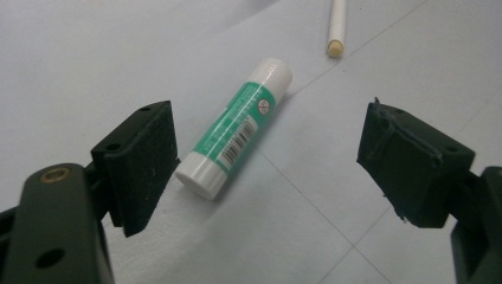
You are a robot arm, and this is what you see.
Figure out the length of the glue stick near <203, 172>.
9.9 centimeters.
Estimate the distance between the camera and the glue stick near <203, 172>.
13.0 centimeters.
More than 5 centimeters wide: is that true of the glue stick near <203, 172>? Yes or no?
No.
